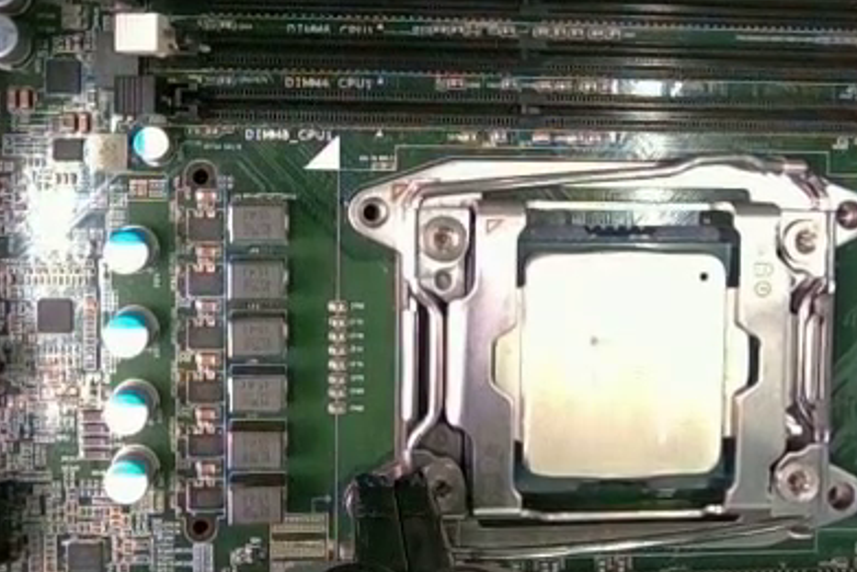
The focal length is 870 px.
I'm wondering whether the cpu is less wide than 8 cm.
Yes
